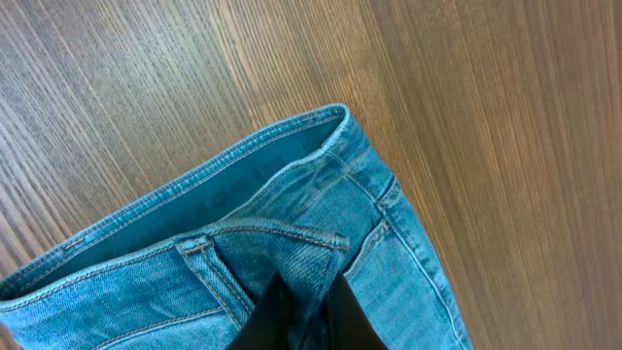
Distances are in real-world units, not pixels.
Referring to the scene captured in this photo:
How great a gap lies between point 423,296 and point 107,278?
238 mm

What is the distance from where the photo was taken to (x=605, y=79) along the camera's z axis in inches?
12.83

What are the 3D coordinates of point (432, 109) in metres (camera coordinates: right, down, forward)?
(0.098, -0.054, 0.254)

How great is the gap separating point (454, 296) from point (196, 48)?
293 mm

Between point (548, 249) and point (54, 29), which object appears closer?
point (54, 29)

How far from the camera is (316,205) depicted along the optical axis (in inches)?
8.74

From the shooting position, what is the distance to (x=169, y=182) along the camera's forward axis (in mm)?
191

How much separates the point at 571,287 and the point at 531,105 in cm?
22.0

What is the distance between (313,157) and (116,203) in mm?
123

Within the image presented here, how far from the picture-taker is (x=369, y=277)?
24.7 cm

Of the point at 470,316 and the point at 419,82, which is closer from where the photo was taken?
the point at 419,82

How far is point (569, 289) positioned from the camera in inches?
13.83

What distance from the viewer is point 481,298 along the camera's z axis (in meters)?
0.303

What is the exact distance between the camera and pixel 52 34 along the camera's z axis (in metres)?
0.162

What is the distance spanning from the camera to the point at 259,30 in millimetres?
198

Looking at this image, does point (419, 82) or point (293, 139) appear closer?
point (293, 139)

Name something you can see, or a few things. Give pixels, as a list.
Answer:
- waistband (311, 267)

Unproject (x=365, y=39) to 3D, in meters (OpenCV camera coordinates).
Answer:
(0.039, -0.098, 0.225)
